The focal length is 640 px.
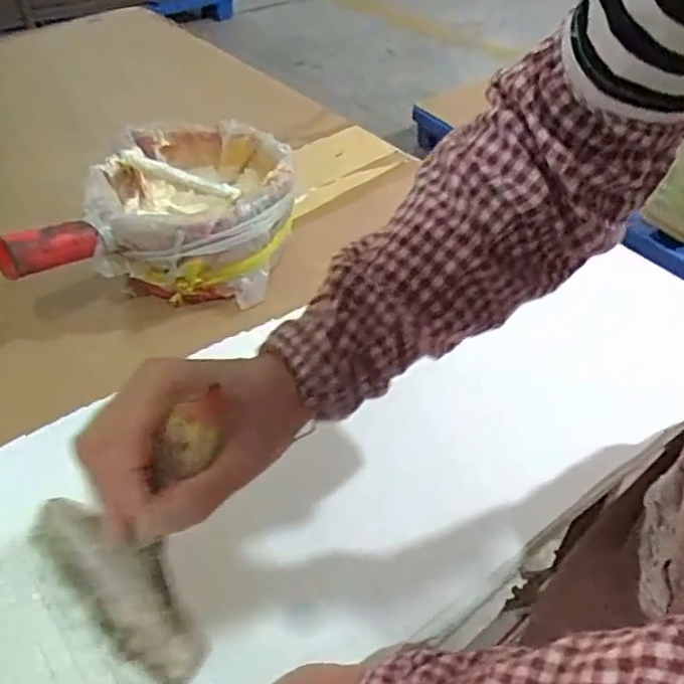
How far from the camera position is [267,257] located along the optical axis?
649mm

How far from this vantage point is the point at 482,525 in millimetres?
448

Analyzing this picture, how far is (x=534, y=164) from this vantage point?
346 mm

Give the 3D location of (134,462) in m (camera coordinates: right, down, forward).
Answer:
(-0.093, 0.054, 0.287)

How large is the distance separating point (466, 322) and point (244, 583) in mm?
216

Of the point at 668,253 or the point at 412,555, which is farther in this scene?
the point at 668,253

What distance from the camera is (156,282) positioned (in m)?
0.632

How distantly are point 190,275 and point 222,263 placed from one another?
0.033m

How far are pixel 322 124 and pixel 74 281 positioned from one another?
1.623 feet

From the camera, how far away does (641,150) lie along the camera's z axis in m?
0.335

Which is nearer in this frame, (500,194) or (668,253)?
(500,194)

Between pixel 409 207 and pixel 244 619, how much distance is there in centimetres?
27.1

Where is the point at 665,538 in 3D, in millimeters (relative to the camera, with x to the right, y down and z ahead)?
(234, 142, 464)

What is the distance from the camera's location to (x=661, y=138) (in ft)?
1.084

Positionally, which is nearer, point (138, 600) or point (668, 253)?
point (138, 600)

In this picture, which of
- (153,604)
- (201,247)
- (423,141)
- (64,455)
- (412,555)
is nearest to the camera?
(153,604)

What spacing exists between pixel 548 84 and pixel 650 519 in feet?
1.064

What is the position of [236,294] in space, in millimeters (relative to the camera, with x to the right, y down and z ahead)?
(-106, -48, 646)

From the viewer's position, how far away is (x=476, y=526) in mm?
448

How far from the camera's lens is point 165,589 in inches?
13.02

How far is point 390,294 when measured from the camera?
340 millimetres

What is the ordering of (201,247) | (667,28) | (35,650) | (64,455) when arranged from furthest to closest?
(201,247)
(64,455)
(35,650)
(667,28)

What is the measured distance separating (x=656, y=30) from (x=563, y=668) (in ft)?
0.873
